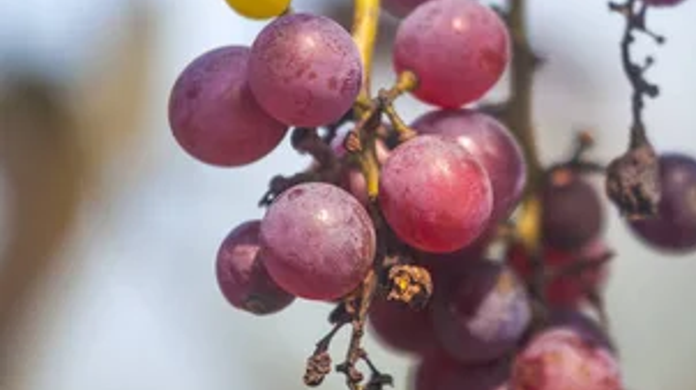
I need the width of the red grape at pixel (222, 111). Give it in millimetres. 16 mm
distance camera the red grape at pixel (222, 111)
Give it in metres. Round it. 0.28 m
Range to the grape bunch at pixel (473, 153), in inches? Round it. 11 in
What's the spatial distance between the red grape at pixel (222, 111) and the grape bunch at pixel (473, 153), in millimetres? 36 mm
